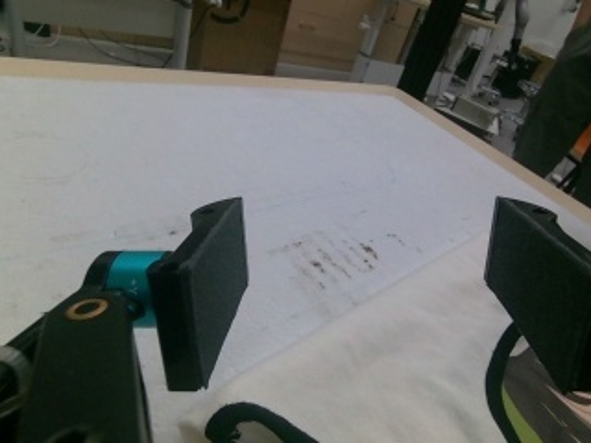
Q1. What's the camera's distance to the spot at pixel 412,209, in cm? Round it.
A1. 34 centimeters.

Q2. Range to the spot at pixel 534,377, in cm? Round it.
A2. 21 centimeters.

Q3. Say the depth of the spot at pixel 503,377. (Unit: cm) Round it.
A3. 21 centimeters.

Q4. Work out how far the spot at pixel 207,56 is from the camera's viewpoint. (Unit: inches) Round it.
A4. 89 inches.

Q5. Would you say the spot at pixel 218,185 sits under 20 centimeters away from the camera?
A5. No.

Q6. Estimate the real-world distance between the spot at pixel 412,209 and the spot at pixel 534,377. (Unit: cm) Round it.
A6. 16 centimeters.

